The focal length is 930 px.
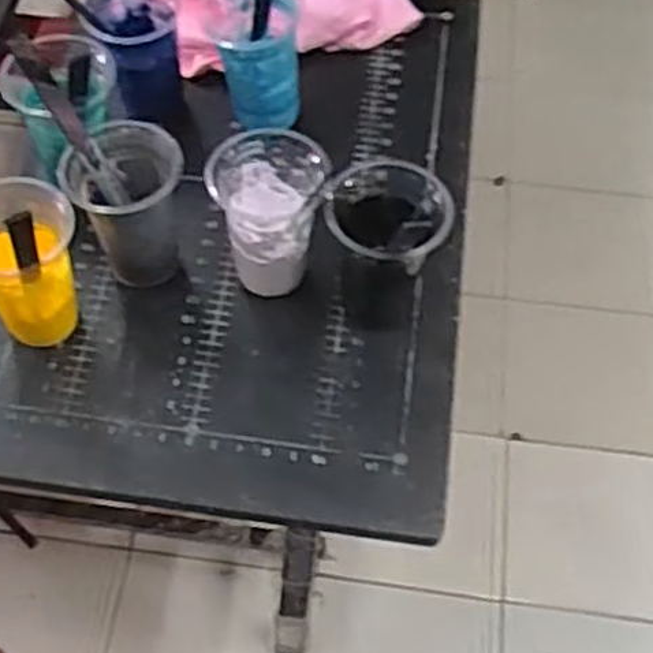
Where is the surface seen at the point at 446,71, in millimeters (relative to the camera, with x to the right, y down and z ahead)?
(111, -238, 906)

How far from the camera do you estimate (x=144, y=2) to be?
33.35 inches

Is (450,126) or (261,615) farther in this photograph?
(261,615)

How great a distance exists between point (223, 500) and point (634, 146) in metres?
1.506

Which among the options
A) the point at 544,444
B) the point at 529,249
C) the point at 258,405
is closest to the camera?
the point at 258,405

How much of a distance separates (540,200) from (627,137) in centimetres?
25.0

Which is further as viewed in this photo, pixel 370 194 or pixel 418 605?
pixel 418 605

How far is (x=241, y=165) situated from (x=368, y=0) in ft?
1.027

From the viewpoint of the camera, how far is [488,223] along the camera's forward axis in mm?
1809

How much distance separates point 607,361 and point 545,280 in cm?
18.9

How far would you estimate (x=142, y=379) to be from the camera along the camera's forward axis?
2.359 ft

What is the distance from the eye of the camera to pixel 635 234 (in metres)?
1.810

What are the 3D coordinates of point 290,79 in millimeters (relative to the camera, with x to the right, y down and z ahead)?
(-32, -208, 807)

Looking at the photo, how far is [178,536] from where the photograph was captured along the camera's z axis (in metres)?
1.405

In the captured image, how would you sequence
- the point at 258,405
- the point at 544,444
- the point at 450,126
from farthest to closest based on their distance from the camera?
the point at 544,444 > the point at 450,126 > the point at 258,405

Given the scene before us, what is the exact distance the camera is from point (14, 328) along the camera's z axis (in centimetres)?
71.3

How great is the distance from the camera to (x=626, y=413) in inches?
64.33

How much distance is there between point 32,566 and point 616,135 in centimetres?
139.3

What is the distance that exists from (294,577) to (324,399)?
1.675ft

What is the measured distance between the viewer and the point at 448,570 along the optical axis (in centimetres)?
145.2

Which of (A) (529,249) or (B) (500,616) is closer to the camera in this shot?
(B) (500,616)

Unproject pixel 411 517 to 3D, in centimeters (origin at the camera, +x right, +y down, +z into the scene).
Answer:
(6.1, 13.7, 66.5)

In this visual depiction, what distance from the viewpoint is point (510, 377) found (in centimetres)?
168.3
